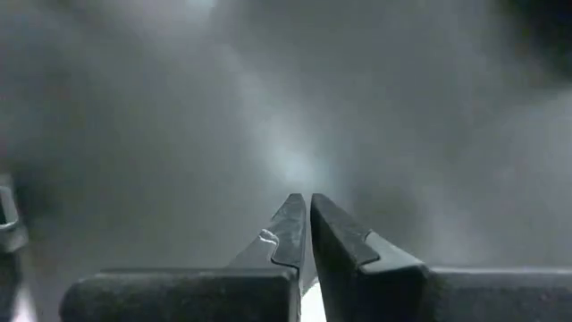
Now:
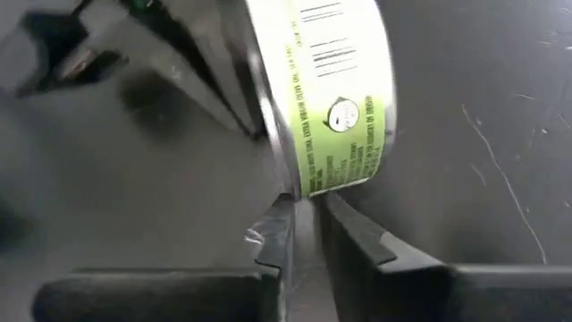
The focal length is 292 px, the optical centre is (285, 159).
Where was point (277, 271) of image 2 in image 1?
on the gripper
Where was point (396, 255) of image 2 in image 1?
on the gripper
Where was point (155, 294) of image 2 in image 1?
on the gripper
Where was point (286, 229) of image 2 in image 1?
on the gripper
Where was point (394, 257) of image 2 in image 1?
on the gripper
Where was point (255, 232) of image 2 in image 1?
on the gripper
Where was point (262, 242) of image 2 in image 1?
on the gripper
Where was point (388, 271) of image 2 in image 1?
on the gripper
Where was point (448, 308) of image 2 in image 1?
on the gripper
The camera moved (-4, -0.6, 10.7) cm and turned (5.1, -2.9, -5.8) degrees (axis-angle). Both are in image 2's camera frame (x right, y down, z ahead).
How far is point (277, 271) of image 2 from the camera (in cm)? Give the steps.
Same point in image 1: it moves with the camera, so can't triangulate
Depth by eye ~ 5.6 cm
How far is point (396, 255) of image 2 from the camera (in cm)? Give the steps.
Same point in image 1: it moves with the camera, so can't triangulate
Depth by eye ~ 6.2 cm
